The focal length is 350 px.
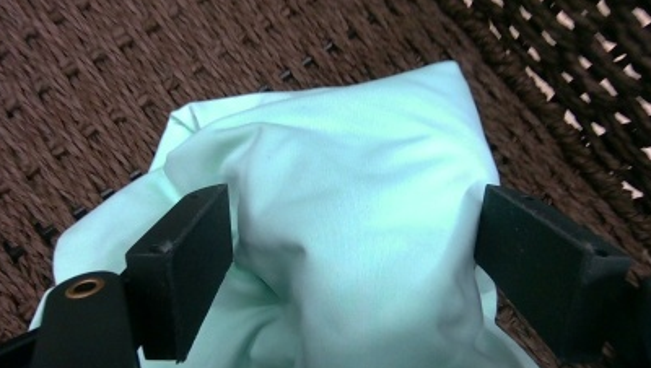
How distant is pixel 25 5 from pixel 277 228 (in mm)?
153

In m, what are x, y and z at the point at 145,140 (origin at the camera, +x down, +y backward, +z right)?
(-0.017, -0.140, -0.072)

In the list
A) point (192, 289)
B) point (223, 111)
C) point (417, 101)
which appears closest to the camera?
point (192, 289)

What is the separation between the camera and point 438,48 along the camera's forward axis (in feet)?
0.499

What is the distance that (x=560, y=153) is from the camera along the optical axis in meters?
0.147

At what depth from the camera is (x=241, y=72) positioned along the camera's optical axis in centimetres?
14.5

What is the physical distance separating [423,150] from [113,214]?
91 millimetres

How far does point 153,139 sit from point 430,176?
108mm

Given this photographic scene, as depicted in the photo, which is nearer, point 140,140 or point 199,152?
point 199,152

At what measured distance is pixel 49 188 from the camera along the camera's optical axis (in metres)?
0.134

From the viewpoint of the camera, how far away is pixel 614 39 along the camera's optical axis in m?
0.109

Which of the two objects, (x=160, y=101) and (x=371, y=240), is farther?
(x=160, y=101)

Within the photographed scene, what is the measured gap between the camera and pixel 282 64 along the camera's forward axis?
0.147m

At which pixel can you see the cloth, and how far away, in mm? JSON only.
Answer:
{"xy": [345, 207], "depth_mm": 84}

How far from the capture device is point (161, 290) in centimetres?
6.4

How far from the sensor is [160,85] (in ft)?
0.464

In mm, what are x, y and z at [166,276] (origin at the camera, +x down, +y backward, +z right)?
(17, -64, -29)

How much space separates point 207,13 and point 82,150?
76 mm
